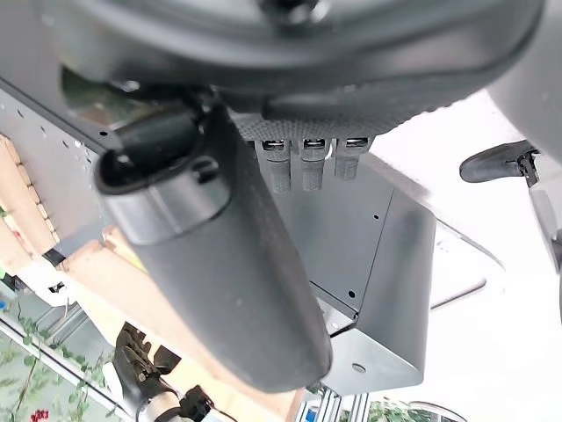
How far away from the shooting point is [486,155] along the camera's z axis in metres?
0.514

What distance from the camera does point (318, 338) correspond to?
0.086 metres

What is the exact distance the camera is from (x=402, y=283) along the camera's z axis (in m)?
0.453

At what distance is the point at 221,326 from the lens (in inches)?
2.68

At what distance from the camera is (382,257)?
47.2cm

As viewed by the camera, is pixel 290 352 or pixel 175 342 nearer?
pixel 290 352

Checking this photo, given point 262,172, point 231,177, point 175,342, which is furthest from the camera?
point 175,342

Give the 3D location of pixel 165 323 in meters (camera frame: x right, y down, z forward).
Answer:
(-0.156, 0.145, 0.361)

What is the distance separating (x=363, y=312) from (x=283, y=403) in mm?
167

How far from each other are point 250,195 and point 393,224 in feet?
1.763

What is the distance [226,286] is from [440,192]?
2.134 feet

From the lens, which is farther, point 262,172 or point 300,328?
point 262,172

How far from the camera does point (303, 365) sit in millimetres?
81

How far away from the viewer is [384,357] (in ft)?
1.281

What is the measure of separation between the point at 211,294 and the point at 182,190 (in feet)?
0.088

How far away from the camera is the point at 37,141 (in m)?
0.435

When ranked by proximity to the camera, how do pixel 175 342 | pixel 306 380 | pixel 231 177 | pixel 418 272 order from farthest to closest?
pixel 418 272
pixel 175 342
pixel 306 380
pixel 231 177

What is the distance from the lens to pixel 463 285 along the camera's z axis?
731 mm

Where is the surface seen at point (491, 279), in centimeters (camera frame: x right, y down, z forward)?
(55.6, 15.9, 68.4)

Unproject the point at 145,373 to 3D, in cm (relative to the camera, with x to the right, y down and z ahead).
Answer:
(-18.8, 21.8, 37.0)

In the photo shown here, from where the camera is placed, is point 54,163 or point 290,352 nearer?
point 290,352

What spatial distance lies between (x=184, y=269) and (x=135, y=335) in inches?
16.58

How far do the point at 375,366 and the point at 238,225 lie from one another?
1.493 ft
